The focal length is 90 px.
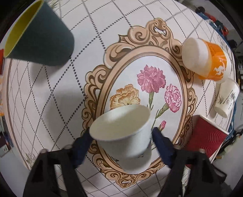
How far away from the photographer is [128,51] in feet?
0.464

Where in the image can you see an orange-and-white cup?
(208, 59)

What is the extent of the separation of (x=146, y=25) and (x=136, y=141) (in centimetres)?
20.0

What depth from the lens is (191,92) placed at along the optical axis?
16.2 centimetres

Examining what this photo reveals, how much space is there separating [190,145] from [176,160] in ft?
0.570

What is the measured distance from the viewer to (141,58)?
0.145 meters

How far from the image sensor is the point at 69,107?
0.150 meters

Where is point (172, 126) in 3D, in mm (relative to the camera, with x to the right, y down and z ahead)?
(105, 50, 171)

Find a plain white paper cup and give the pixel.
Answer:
[126, 136]

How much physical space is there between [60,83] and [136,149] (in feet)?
0.528

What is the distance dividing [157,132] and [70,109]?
0.145m

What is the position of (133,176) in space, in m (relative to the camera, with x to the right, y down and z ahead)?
(0.029, 0.196, 0.191)

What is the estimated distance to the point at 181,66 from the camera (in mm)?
151

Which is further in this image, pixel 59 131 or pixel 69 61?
pixel 59 131

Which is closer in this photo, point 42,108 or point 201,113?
point 42,108

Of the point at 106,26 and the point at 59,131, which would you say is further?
the point at 59,131

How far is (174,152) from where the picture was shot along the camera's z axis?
0.203 feet

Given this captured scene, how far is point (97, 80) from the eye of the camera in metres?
0.146

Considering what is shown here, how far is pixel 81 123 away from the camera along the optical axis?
156mm
